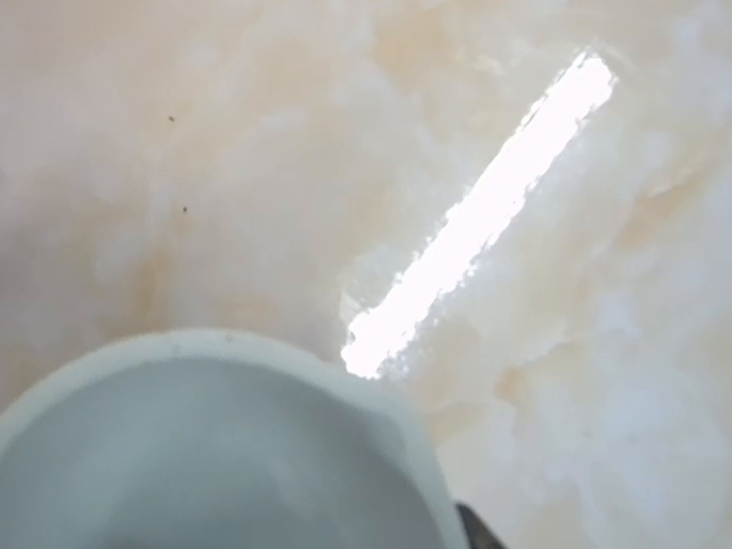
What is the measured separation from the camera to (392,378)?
5.59 inches

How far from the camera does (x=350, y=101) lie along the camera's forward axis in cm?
13.0

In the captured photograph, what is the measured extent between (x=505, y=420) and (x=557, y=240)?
0.034m

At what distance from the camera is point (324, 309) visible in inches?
5.35

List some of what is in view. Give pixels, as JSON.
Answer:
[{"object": "small white dish", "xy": [200, 547]}]

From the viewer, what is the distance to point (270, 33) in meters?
0.123

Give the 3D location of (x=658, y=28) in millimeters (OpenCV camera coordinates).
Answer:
(54, -45, 142)

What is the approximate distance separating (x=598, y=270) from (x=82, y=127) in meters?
0.103

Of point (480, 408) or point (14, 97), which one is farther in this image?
point (480, 408)

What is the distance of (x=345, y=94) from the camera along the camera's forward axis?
0.424 feet

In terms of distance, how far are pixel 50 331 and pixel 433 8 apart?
0.306ft

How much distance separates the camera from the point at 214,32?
0.121 meters

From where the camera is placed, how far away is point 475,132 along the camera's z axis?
0.449 ft

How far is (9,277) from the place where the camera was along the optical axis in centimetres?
11.9

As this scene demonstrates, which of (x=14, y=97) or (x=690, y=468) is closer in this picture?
(x=14, y=97)

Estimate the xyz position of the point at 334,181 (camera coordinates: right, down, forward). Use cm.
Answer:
(-0.7, -1.7, 13.2)

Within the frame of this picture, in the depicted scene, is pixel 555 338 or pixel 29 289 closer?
pixel 29 289

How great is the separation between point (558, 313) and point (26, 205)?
10.4 cm
